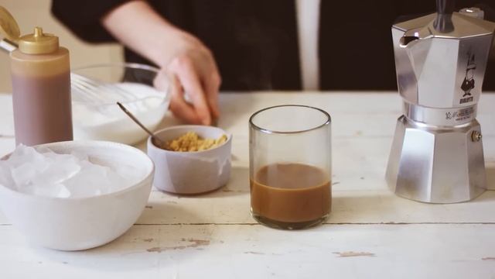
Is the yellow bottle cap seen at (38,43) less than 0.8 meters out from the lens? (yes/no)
No
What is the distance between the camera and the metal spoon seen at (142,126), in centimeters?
119.0
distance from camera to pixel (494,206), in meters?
1.117
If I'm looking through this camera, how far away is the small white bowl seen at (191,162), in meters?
1.129
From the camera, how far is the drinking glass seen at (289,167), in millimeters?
1074
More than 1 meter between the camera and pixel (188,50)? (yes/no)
Yes
